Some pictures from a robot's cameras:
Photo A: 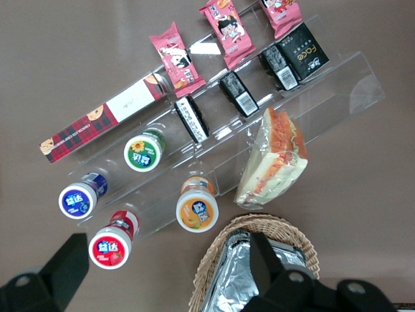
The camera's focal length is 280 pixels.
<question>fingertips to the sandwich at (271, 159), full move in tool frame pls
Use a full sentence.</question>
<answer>For the tool tip to get to the sandwich at (271, 159), move it 4.2 in to the right, 0.3 in up and 6.8 in forward.</answer>
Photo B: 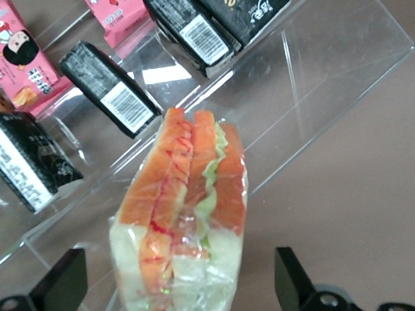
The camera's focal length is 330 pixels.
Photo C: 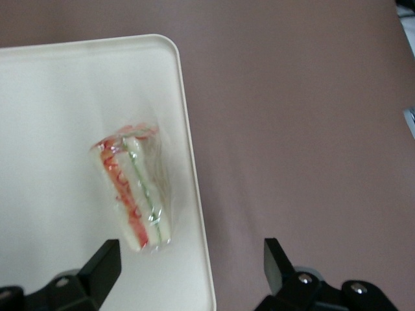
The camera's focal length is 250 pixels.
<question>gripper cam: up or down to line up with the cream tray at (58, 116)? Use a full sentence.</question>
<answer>In the wrist camera image, pointing straight at the cream tray at (58, 116) requires the gripper to move up.</answer>
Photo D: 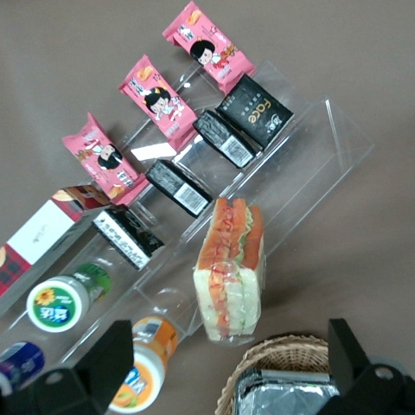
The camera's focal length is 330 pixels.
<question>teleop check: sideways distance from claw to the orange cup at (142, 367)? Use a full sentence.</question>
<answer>The off-center distance of the orange cup at (142, 367) from the gripper centerline is 3.3 in to the left.</answer>
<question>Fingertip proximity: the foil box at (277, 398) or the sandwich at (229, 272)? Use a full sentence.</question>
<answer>Checking the foil box at (277, 398) against the sandwich at (229, 272), the one nearer my gripper is the sandwich.</answer>
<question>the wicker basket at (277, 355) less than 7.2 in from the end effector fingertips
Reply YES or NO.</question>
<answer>NO.</answer>
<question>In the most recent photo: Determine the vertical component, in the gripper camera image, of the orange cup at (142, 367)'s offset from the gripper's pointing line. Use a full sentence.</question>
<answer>The TCP, moving up or down in the tool frame to center on the orange cup at (142, 367), needs to go 3.8 in down.</answer>
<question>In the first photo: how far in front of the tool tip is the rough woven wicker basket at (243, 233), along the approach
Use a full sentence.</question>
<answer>Counting only the direction the gripper points, the rough woven wicker basket at (243, 233) is ahead of the jaw tips by 14.0 in.</answer>
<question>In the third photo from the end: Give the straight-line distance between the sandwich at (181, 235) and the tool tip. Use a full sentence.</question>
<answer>Measured at the fingertips, my distance to the sandwich at (181, 235) is 1.7 in.</answer>
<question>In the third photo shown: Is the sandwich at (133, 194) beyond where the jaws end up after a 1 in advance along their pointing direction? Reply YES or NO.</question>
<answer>YES.</answer>
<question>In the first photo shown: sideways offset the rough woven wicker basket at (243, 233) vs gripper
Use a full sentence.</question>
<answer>The horizontal offset in the image from the tool tip to the rough woven wicker basket at (243, 233) is 4.4 in to the right.</answer>
